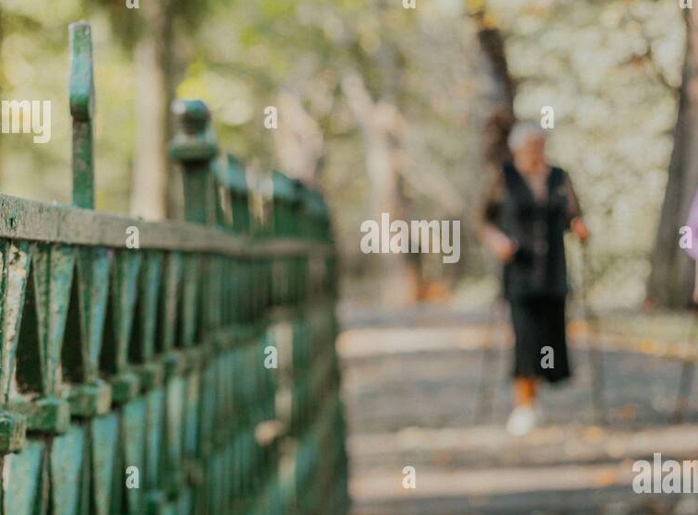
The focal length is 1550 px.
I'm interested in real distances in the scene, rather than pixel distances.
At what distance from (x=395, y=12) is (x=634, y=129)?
26.4m

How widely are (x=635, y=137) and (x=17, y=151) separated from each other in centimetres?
1772

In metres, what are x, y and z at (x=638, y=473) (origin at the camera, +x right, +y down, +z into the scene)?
(1.37, 1.02, 7.28)

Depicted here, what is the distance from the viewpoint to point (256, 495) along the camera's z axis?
596cm

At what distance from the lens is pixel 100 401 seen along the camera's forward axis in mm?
3216

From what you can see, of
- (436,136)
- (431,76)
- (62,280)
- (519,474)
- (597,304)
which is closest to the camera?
(62,280)

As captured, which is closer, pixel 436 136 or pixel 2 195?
pixel 2 195

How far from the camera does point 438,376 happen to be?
1808 centimetres

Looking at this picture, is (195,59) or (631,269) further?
(195,59)

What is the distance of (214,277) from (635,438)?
12.3ft

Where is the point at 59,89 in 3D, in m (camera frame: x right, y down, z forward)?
(-4.61, -2.68, 24.98)

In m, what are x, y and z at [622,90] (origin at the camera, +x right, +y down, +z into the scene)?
(0.81, -0.49, 4.57)

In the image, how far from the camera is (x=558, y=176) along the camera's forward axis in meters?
9.72

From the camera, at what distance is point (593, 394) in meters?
11.5

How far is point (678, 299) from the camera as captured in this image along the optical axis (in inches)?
188

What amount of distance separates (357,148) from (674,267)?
45128mm

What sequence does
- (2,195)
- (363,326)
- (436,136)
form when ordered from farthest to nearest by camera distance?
(436,136) → (363,326) → (2,195)

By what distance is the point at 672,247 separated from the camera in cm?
407

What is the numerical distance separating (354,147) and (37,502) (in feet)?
154

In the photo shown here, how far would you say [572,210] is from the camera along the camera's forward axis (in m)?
8.66

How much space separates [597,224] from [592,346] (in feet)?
7.11

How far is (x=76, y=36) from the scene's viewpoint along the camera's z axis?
124 inches

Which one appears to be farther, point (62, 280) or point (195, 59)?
point (195, 59)
